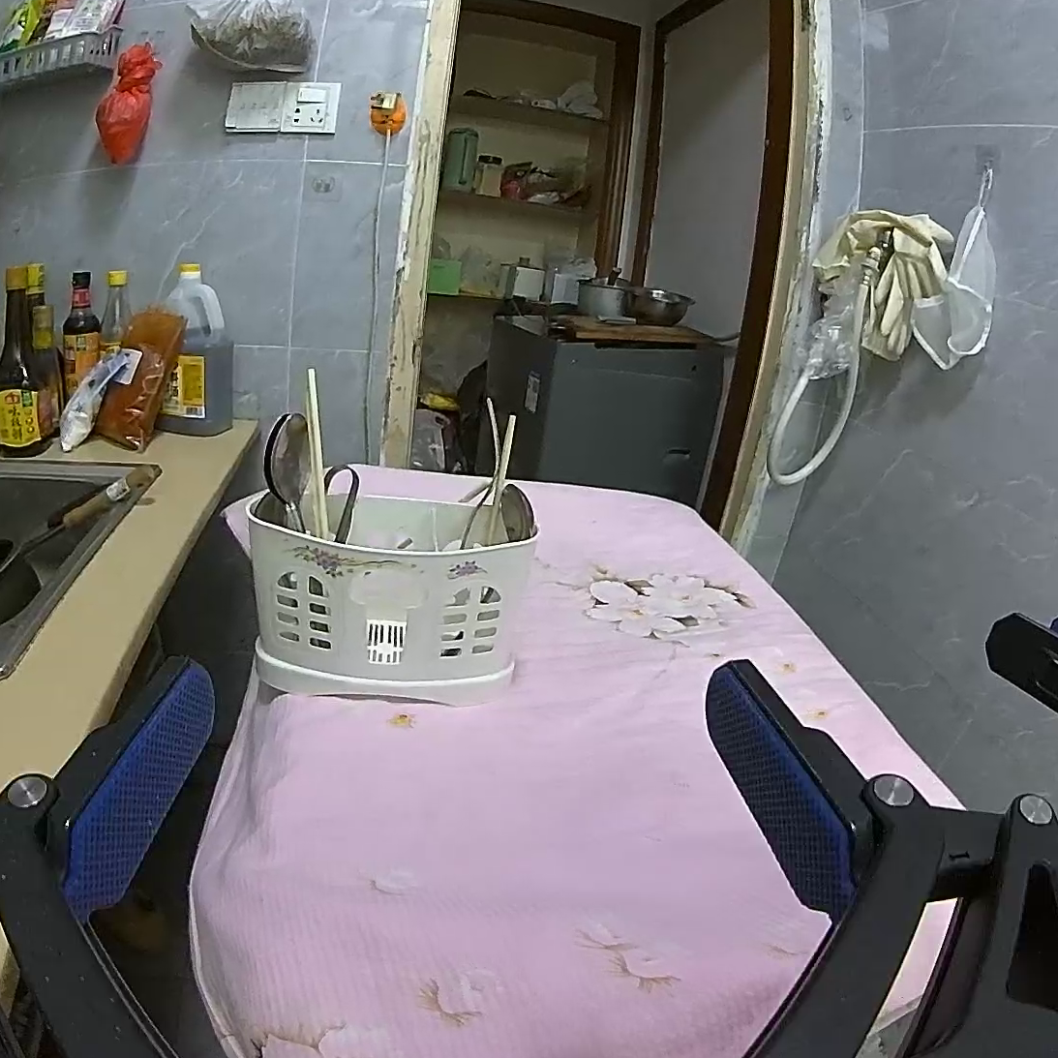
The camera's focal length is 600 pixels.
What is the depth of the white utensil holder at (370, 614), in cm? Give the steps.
Real size ~ 17.0 cm
Opposite edges: (255, 588), (516, 608)
Apparent size = sqrt((516 - 255)**2 + (608 - 588)**2) = 262 px
Depth = focal length * real size / apparent size = 600 * 17.0 / 262 = 38.9 cm
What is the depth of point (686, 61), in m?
1.486
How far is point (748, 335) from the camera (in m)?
1.084
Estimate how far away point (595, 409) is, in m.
1.378
